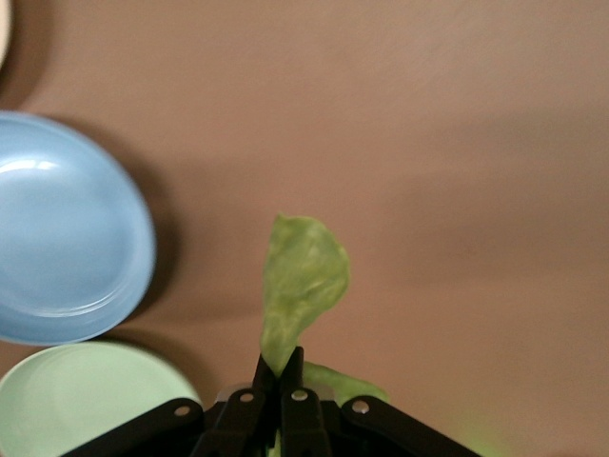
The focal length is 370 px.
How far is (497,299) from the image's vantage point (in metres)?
0.366

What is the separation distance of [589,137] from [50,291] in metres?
0.496

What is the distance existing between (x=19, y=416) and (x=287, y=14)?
17.15 inches

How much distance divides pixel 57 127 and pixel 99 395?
258mm

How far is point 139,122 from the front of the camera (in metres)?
0.289

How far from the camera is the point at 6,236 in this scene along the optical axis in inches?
12.13

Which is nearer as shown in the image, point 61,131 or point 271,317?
point 271,317

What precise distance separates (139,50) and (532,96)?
31.7cm

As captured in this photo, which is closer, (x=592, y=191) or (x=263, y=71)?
(x=263, y=71)

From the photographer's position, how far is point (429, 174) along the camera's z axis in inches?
12.61

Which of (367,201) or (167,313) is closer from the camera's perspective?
(367,201)

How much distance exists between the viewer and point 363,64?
28.8 cm

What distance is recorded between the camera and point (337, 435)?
106 mm

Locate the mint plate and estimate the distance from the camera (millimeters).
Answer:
(86, 399), 363 millimeters

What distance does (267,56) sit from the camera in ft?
0.922

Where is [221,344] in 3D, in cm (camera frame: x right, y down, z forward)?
(-8.4, 11.2, 36.0)

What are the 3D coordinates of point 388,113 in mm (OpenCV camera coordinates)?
(67, -95, 301)

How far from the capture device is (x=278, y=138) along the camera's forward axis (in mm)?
301

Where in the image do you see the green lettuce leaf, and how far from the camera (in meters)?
(304, 274), 0.140 meters
